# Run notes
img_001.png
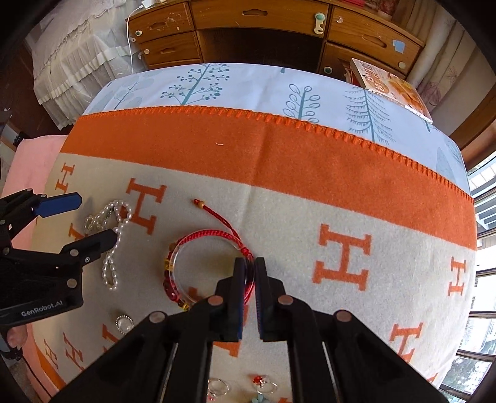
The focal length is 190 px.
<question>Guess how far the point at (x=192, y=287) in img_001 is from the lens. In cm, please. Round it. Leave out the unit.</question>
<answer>13</answer>
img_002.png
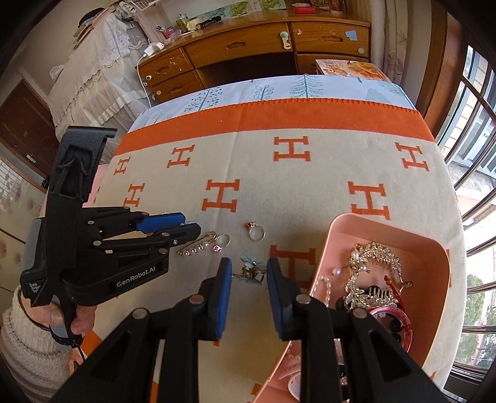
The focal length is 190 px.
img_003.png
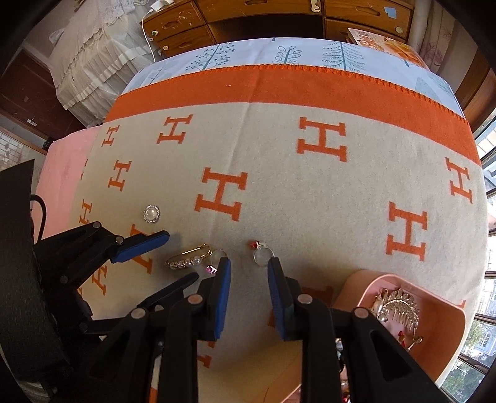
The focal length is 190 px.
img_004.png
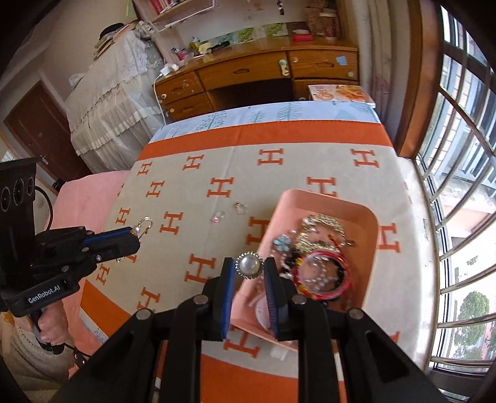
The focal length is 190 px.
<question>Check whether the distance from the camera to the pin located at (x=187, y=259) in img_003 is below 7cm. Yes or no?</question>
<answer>no</answer>
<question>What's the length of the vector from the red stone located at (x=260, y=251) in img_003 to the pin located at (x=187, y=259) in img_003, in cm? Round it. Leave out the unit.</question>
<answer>7</answer>
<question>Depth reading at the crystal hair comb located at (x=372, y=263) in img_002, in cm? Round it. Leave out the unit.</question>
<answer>14</answer>
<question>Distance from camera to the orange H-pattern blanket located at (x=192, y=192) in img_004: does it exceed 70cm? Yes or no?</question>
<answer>no</answer>
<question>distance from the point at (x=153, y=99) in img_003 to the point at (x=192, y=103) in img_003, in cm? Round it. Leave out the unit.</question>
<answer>10</answer>
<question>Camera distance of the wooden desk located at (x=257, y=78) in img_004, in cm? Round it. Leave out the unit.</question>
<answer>79</answer>
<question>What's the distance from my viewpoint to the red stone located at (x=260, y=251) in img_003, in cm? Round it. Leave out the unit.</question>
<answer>15</answer>
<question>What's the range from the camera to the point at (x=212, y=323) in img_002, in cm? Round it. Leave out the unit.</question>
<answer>7</answer>
